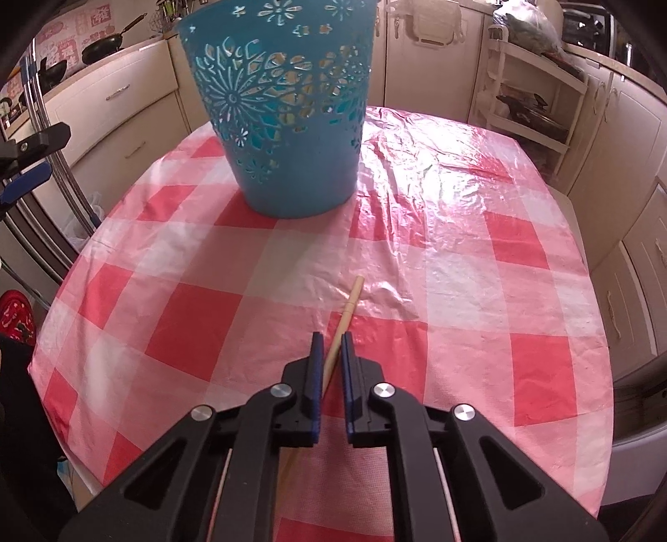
In camera coordinates, the white trolley rack at [529, 131] has a depth of 22.2 inches.
Along the camera's viewing axis, the point at [379, 267] is 6.2 inches out.
From the lens, the red-and-white checked tablecloth at [459, 250] is about 6.4 inches away.
The depth of the point at [126, 234] is 7.5 inches.
